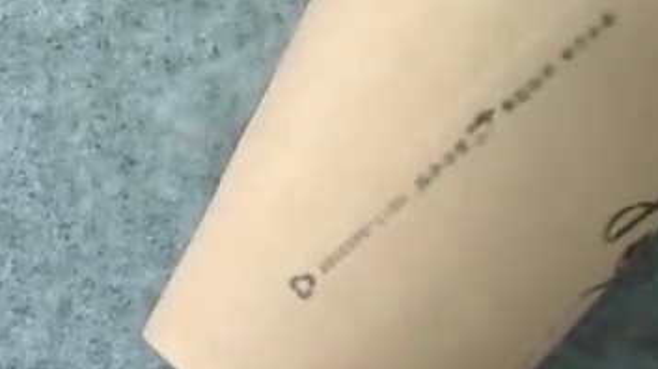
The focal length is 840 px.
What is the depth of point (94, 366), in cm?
17.2
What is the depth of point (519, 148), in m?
0.10
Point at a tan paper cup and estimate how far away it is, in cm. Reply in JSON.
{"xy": [537, 34], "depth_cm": 9.9}
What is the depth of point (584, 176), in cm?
10.3
